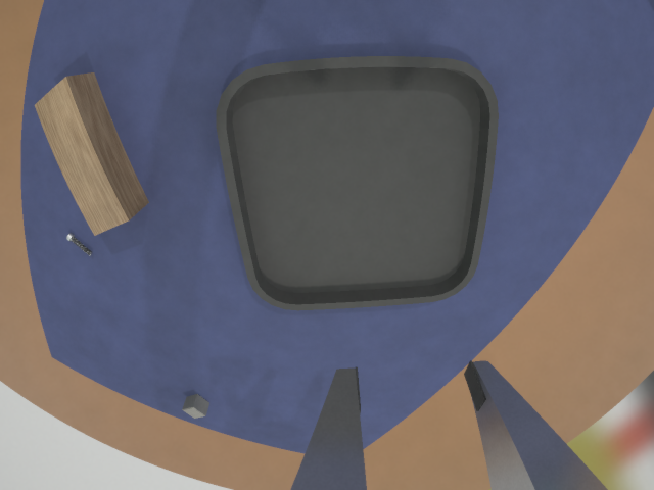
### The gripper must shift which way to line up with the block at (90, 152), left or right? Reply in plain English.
Relative to the end effector, the block at (90, 152) falls on the left.

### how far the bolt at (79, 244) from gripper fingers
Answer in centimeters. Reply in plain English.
Straight-line range from the fingertips to the bolt at (79, 244): 35.0 cm.

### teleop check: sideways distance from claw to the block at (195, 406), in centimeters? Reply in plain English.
Relative to the jaws, the side-to-side position of the block at (195, 406) is 22.3 cm to the left.

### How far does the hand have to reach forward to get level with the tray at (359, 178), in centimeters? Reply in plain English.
Measured along the approach axis, the fingertips are short of the tray at (359, 178) by 16.9 cm.

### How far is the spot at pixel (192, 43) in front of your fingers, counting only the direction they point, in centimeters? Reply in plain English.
The axial distance from the jaws to the spot at pixel (192, 43) is 17.2 cm.

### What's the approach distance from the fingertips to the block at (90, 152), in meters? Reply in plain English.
The approach depth from the fingertips to the block at (90, 152) is about 0.135 m.

